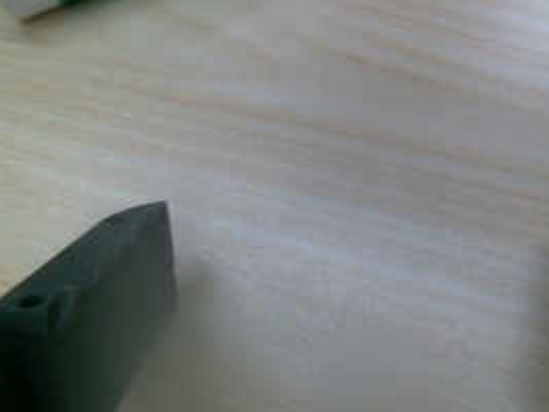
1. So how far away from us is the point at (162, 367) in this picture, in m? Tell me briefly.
0.100 m.
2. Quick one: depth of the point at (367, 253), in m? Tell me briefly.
About 0.105 m.
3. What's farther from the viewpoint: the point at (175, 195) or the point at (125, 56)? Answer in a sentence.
I'd go with the point at (125, 56).
